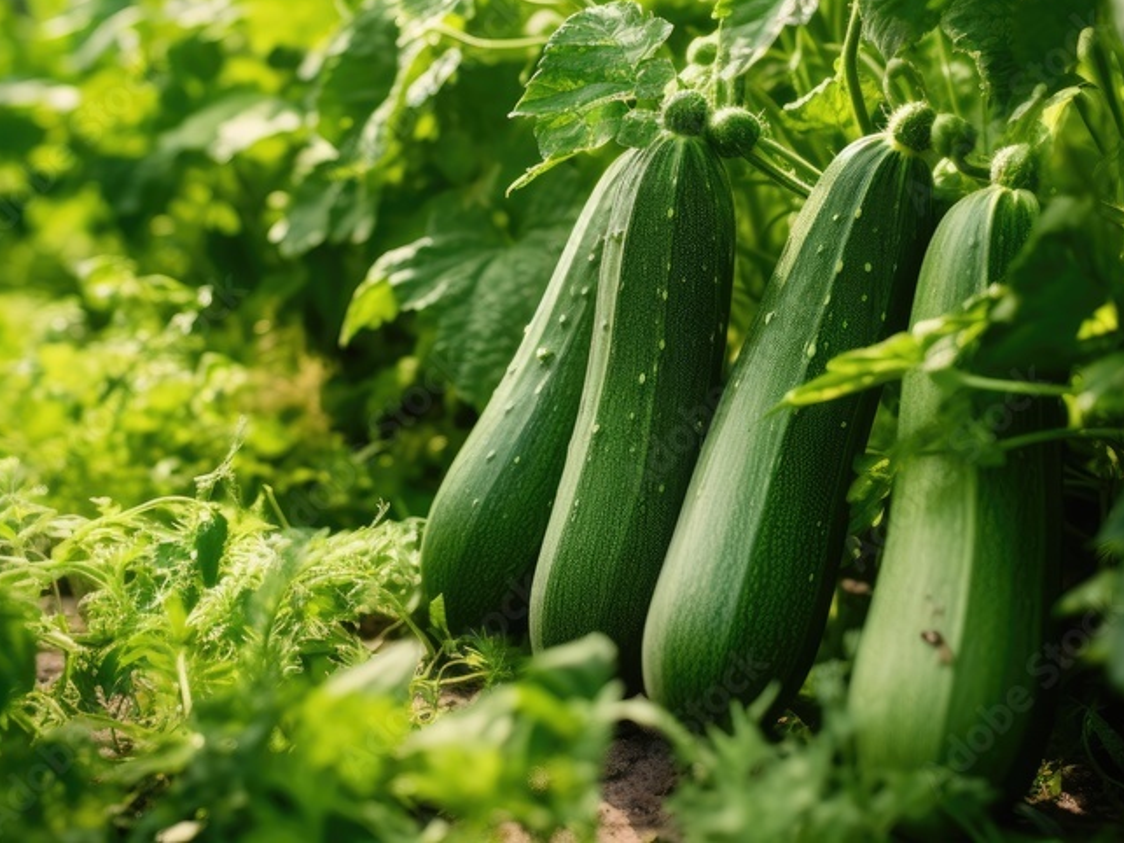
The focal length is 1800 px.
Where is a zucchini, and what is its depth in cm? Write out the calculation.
Position in the image: (790, 457)
Edges: (696, 724), (901, 111)
Span in pixels = √((901 − 696)² + (724 − 111)²) = 646 px
Actual span ≈ 22.0 cm
Depth = focal length × actual span / span in pixels = 1800 × 22.0 / 646 = 61.3 cm
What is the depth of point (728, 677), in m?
0.595
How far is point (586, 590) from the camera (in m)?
0.633
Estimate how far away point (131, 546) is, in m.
0.653
